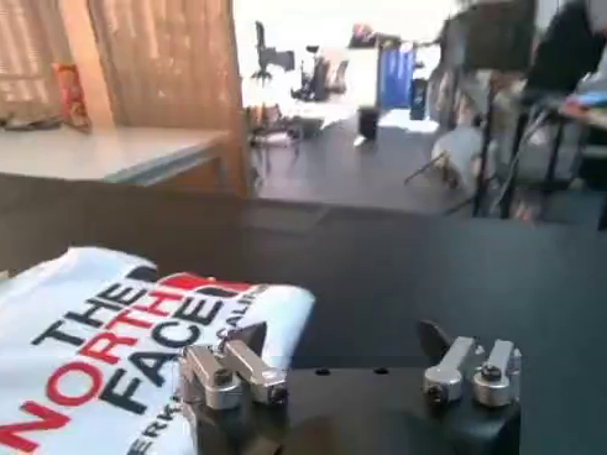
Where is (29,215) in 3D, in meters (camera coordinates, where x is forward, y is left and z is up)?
(0.625, 0.413, 0.017)

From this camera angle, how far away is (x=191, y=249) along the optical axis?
0.468 meters

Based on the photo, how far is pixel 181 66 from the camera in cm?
150.2

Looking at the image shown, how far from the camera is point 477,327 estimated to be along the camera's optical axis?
297mm

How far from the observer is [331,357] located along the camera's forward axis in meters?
0.289

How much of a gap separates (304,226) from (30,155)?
86.4cm

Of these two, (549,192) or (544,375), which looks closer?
(544,375)

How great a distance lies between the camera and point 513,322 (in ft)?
0.972

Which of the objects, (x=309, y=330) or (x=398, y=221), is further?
(x=398, y=221)

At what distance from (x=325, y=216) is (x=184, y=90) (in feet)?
4.051

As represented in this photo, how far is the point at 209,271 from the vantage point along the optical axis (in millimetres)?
421

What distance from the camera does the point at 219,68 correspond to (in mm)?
1428

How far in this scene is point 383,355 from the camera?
28.4 centimetres

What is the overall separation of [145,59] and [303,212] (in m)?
1.346

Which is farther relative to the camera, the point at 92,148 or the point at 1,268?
the point at 92,148

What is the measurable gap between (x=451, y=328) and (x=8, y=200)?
73.2 centimetres

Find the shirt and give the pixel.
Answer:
(111, 340)

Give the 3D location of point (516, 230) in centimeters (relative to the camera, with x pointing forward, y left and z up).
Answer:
(41.4, -22.5, -0.3)
